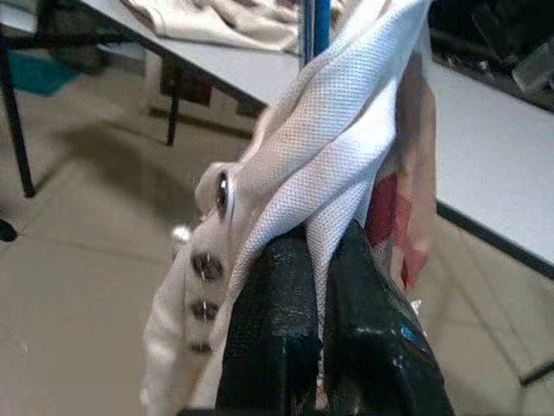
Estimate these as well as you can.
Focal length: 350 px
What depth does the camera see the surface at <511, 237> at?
33.9 cm

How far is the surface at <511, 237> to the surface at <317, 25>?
34.4 cm

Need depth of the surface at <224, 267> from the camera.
10.3 cm

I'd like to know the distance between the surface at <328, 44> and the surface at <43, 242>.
111.1 cm

